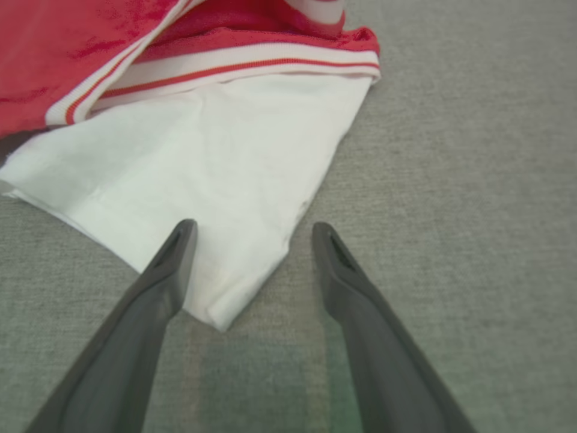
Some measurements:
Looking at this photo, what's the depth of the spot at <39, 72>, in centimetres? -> 11.0
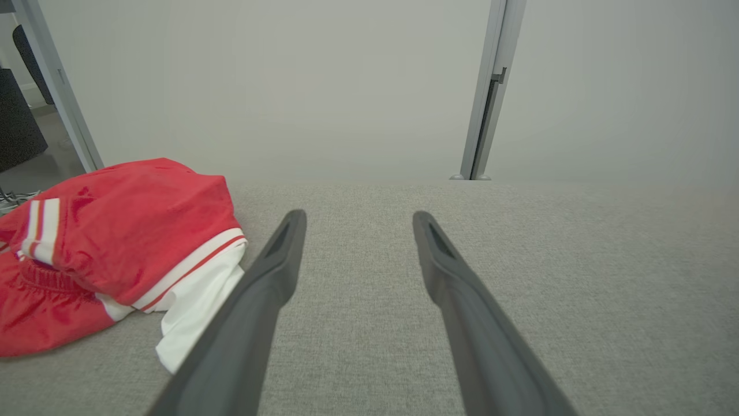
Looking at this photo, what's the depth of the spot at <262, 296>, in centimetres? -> 7.1
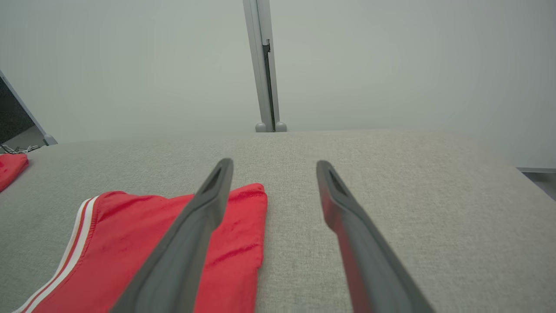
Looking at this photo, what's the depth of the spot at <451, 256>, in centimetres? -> 20.1
